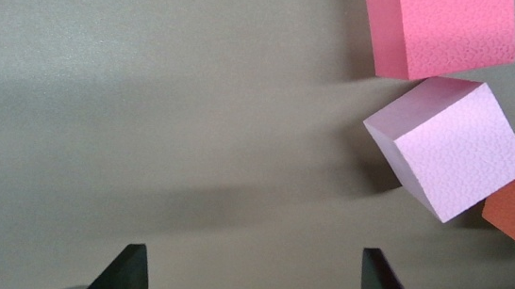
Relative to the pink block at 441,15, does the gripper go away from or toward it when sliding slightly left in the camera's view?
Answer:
Away from
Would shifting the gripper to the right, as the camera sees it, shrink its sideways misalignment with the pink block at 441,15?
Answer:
Yes
